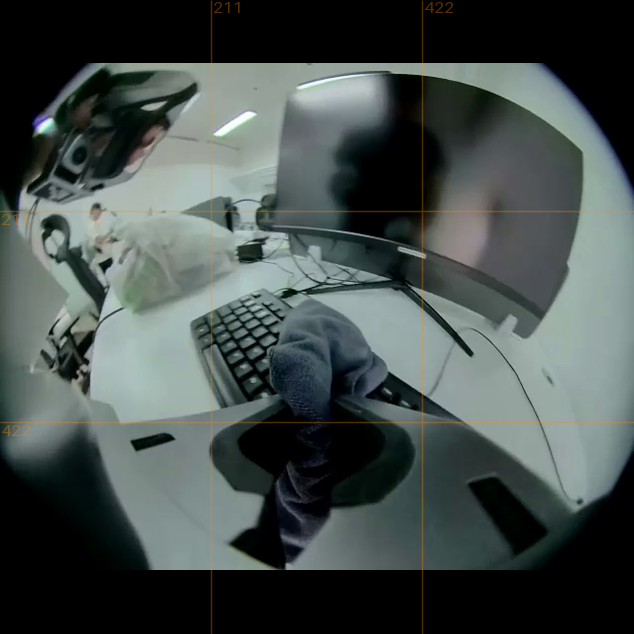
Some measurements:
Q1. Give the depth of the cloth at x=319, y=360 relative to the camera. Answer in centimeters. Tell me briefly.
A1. Roughly 9.4 cm from the viewpoint.

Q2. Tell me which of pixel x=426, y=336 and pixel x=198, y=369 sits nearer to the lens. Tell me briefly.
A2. The nearer one is pixel x=198, y=369.

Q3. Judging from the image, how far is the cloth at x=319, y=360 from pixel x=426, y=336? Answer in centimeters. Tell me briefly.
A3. About 21.3 cm apart.

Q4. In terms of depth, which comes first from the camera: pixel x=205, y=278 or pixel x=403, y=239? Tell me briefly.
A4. That's pixel x=403, y=239.

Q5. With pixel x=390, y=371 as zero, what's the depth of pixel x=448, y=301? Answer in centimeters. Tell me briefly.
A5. Roughly 14.4 cm farther from the camera.

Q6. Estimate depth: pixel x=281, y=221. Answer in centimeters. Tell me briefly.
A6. Maybe 30.7 cm.

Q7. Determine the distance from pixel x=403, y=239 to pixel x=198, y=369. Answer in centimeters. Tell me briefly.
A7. Looks like 34.6 cm.

